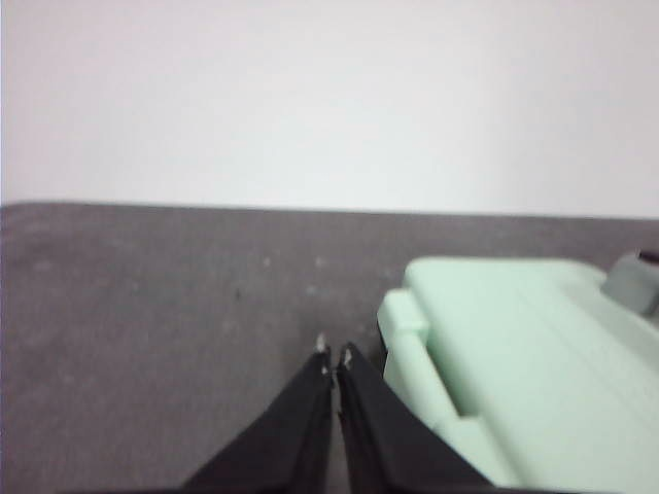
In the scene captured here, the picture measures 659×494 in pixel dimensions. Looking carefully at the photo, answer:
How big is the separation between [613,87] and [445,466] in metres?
0.820

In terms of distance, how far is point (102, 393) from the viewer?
0.329m

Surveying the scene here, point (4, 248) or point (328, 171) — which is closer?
point (4, 248)

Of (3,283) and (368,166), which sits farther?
(368,166)

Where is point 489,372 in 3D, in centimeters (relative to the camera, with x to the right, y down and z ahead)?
(7.9, 6.4, 24.2)

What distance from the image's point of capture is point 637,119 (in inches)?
29.60

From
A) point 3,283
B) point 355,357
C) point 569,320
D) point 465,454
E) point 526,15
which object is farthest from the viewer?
point 526,15

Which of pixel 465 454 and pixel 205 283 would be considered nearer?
pixel 465 454

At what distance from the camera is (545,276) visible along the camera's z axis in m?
0.359

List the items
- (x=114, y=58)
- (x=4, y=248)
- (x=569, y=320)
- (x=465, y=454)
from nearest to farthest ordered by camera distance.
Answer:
(x=465, y=454)
(x=569, y=320)
(x=4, y=248)
(x=114, y=58)

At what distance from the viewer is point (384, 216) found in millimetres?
730

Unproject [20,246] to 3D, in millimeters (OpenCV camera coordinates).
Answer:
(-361, -1, 535)

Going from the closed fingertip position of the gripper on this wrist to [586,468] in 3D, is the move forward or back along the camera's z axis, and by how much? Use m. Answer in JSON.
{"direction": "forward", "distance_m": 0.064}

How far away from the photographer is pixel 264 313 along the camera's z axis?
44.2 cm

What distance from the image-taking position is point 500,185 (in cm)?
76.9

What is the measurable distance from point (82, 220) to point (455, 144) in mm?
546

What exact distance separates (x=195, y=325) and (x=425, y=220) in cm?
42.5

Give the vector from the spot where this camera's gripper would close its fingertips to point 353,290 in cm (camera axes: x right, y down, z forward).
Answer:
(1.7, 1.7, 37.6)

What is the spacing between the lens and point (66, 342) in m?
0.380

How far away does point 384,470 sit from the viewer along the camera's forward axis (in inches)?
2.72

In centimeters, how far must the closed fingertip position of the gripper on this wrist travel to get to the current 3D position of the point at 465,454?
11.3

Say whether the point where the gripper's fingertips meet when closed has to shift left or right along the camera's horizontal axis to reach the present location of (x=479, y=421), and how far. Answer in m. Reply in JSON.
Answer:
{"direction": "right", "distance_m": 0.065}

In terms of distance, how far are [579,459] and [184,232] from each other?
525 millimetres

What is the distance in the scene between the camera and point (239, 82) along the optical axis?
64.9cm

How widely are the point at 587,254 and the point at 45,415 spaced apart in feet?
2.115

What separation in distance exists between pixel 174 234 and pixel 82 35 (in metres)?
0.279

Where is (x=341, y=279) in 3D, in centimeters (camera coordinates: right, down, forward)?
(0.5, 3.6, 52.3)
